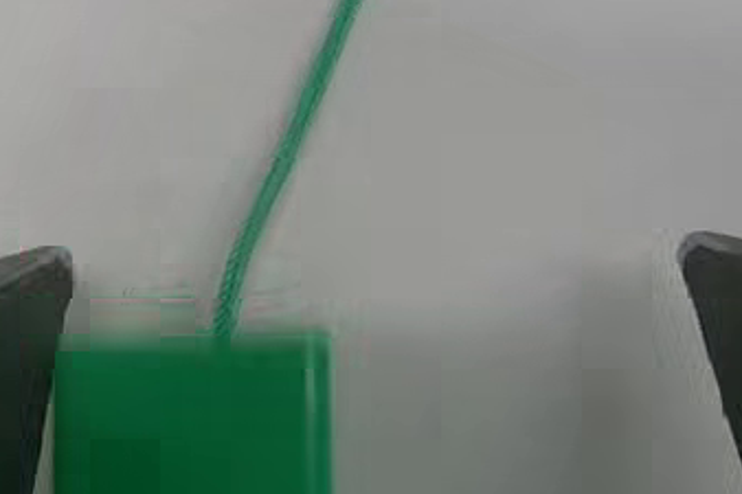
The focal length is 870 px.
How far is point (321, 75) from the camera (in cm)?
11.8
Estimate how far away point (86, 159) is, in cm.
11.7
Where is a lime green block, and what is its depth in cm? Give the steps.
Pixel: (192, 440)
Endpoints: (55, 484), (328, 484)
Size in pixels = 328 - 55 = 273 px
Actual size ≈ 2.8 cm
Distance = focal length × actual size / size in pixels = 870 × 2.8 / 273 = 8.9 cm
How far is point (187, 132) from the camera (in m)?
0.117
